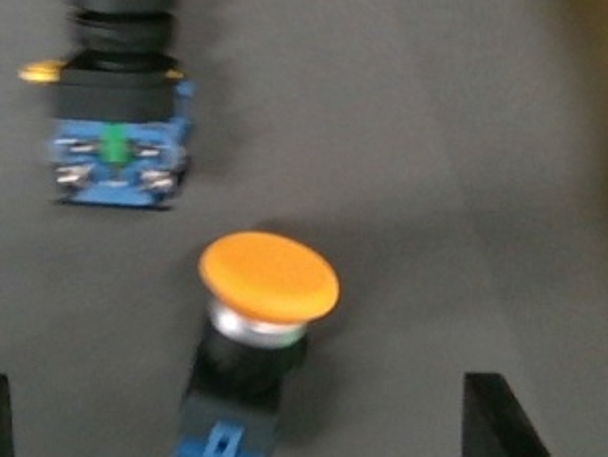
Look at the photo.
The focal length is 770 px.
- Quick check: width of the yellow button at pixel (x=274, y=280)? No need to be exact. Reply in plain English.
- I'd estimate 4 centimeters.
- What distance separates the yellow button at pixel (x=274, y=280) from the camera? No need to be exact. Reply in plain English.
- 22 centimeters, roughly.
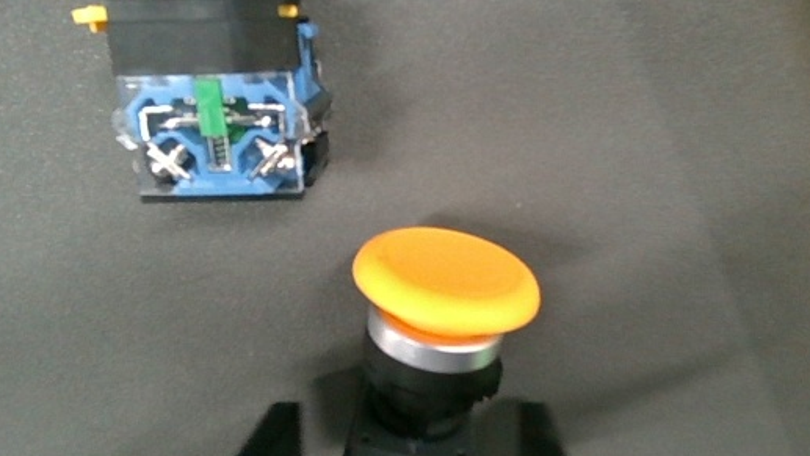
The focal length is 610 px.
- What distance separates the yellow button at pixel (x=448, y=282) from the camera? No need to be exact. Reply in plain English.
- 12 centimeters, roughly.
